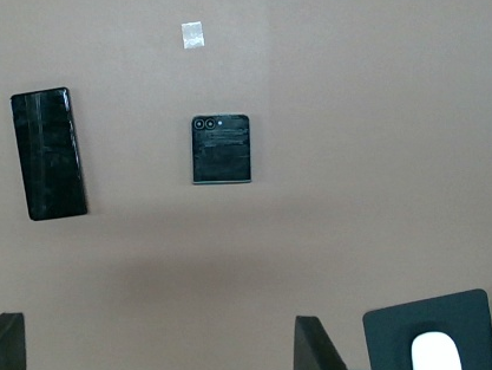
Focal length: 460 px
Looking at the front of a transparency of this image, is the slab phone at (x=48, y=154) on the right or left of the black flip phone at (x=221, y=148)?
Left.

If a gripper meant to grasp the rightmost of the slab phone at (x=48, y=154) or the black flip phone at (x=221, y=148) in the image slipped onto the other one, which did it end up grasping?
The slab phone.

